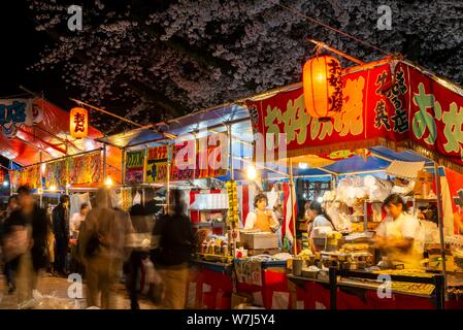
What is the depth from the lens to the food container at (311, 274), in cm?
773.8
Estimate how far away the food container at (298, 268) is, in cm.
795.7
